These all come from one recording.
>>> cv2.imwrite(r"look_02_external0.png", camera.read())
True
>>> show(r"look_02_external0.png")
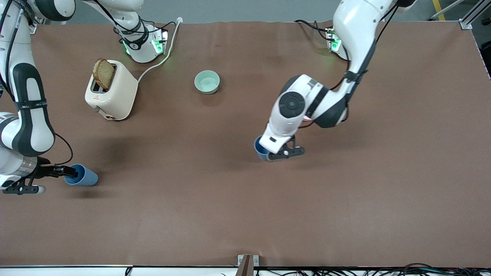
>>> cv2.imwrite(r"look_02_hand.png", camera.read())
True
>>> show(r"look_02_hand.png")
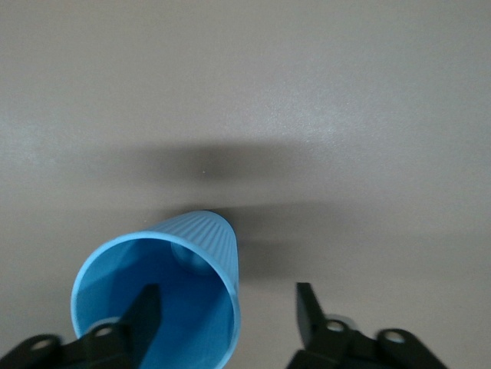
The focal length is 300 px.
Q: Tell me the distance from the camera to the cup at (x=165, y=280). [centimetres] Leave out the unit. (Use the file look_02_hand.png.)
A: 22.3
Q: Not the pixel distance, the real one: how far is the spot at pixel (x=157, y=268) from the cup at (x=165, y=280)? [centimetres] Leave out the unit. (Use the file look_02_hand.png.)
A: 1.1
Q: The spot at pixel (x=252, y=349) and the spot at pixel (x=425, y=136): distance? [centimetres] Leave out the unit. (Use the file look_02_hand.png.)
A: 22.0
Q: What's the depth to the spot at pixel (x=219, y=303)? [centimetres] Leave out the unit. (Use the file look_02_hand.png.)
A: 20.4
